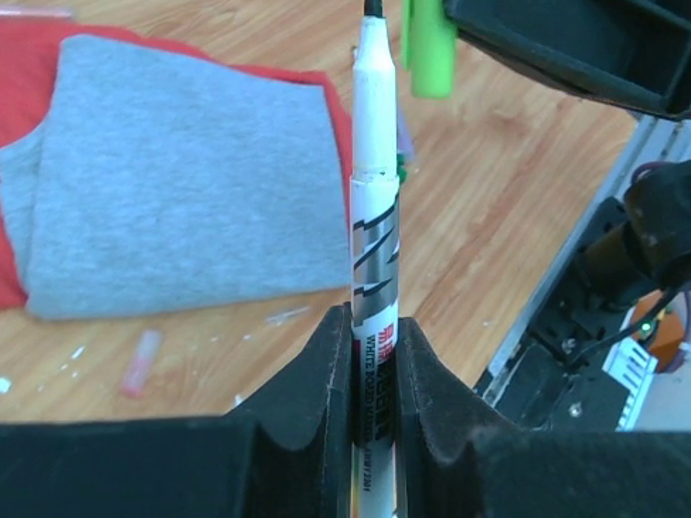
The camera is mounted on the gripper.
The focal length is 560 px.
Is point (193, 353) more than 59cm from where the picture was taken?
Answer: No.
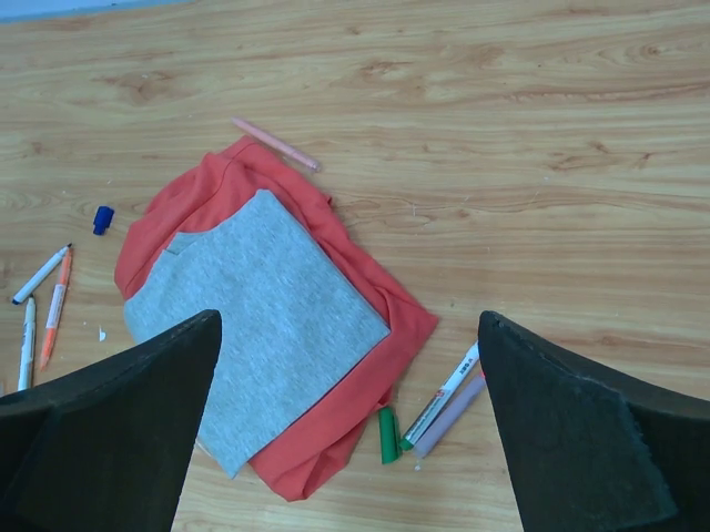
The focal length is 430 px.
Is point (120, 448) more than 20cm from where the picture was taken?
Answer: No.
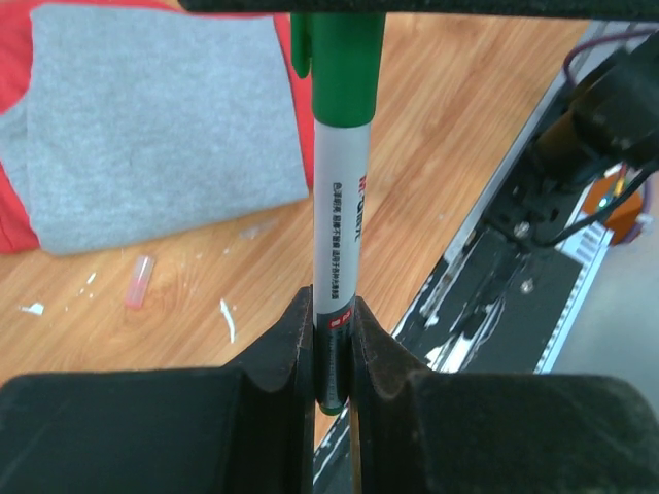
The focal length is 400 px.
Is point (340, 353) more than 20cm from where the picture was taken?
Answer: No.
